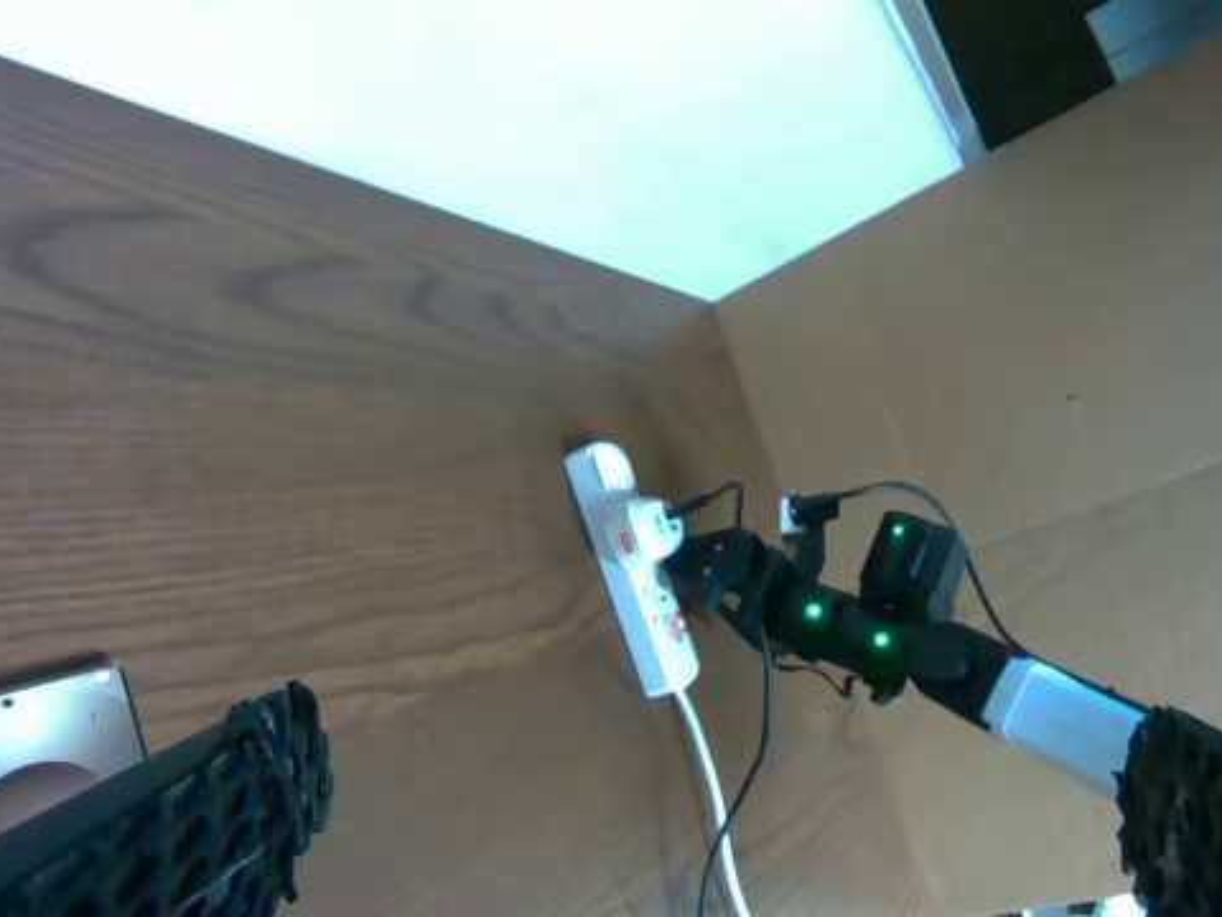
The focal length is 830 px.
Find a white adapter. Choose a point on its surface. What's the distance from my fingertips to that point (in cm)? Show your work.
Where the fingertips would meet: pixel (718, 752), depth: about 9.5 cm
White adapter: pixel (632, 531), depth: about 63.0 cm
Ahead = object depth - fingertip depth = 63.0 - 9.5 = 53.5 cm
Right of the fingertips: about -7.1 cm
Down from the fingertips: about 2.1 cm
Total distance = sqrt(ahead^2 + right^2 + down^2) = sqrt(53.5^2 + (-7.1)^2 + 2.1^2) = 54.0 cm
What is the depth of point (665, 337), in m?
0.94
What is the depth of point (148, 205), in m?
0.42
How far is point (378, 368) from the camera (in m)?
0.53
